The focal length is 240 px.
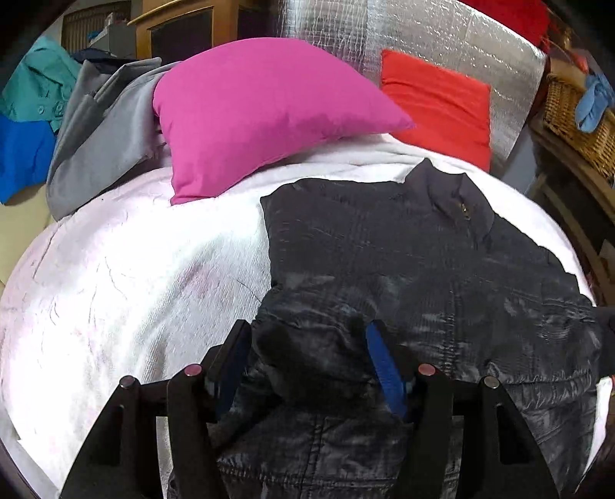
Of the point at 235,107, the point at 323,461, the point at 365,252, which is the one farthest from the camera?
the point at 235,107

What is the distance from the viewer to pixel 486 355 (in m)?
0.127

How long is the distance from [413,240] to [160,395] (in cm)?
22.4

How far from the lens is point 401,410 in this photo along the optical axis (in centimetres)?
6.4

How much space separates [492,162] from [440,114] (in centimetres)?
39.7

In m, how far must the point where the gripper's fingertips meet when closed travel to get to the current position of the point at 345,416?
0.073

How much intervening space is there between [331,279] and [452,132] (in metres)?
0.655

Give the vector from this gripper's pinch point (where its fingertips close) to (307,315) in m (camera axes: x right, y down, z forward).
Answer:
(0.001, -0.002, 0.014)

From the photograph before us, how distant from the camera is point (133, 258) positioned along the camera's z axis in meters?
0.221

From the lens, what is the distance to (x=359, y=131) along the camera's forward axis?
1.019 feet

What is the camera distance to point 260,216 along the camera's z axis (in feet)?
0.898

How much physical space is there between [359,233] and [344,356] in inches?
4.50

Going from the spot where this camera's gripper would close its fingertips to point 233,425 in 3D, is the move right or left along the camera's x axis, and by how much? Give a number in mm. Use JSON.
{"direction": "left", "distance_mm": 46}

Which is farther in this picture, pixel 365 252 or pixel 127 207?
pixel 127 207

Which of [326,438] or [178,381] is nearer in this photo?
[178,381]

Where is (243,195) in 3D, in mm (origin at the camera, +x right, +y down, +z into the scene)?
(-85, -90, 298)

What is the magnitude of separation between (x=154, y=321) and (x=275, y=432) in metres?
0.142

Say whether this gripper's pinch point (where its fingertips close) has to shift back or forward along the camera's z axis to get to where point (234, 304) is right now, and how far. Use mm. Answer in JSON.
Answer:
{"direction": "forward", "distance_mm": 68}

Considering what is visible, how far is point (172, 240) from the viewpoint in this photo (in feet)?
0.787

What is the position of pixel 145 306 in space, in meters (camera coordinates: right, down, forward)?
(-0.155, 0.042, 0.186)

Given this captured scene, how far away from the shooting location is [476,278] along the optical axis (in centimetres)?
17.8

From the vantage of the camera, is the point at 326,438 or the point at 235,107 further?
the point at 235,107

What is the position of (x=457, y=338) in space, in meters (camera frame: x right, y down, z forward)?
(0.108, 0.054, 0.138)

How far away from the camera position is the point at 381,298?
0.158 m

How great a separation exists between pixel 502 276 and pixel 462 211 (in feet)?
0.426

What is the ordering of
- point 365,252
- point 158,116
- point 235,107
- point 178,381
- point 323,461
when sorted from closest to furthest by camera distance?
point 178,381 < point 323,461 < point 365,252 < point 235,107 < point 158,116

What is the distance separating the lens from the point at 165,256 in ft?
0.738
